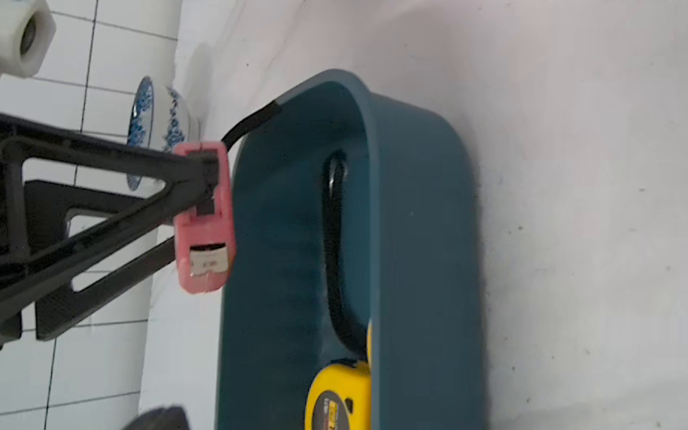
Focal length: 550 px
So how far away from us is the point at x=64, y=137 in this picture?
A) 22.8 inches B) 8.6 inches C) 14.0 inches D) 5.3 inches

B

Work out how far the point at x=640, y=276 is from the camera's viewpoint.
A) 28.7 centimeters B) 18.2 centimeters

B

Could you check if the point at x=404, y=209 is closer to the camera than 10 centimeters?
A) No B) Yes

A

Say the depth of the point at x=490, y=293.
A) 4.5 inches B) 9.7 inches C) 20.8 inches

B

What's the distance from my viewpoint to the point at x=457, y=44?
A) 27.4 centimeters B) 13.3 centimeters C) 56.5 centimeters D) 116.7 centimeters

A

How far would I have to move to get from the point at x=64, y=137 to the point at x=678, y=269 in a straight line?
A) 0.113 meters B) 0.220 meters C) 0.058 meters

B

